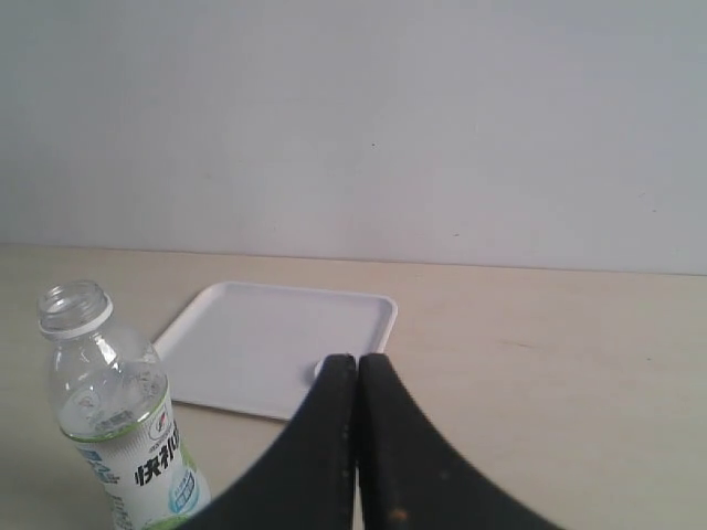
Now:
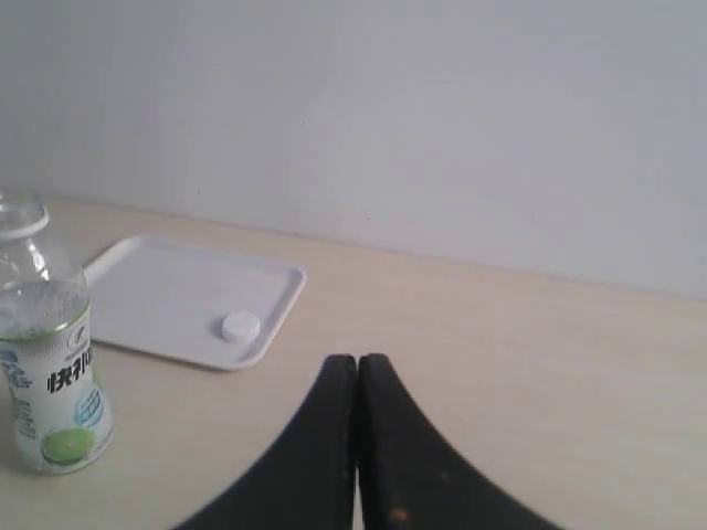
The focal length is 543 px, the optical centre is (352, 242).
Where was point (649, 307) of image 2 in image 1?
out of view
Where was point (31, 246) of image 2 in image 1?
[99, 339]
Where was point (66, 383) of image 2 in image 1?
[155, 474]
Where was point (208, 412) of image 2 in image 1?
hidden
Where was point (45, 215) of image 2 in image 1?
[109, 304]
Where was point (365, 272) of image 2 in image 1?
[459, 294]
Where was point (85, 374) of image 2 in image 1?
[174, 459]
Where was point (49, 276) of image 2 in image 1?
[120, 366]
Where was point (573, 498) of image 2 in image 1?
out of view
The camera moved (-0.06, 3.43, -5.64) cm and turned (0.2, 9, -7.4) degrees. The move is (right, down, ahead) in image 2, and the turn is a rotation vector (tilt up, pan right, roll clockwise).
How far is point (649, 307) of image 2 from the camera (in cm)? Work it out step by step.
Same point in image 1: out of view, so can't triangulate
Depth ≈ 69.8 cm
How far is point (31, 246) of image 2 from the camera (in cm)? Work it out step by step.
Same point in image 1: (99, 339)
Lens distortion: small
Without the rotation = (99, 339) rotated by (-0.2, -9, 7.4) degrees = (-26, 308)
Disparity in y = 308 - 246 = 62 px
Pixels from centre = 308 - 242 = 66 px
Depth = (focal length * move down - pixels from centre * move ahead) / disparity = (543 * 3.43 - 66 * (-5.64)) / 62 = (1862.49 - (-372.24)) / 62 = 2234.73 / 62 = 36.0 cm
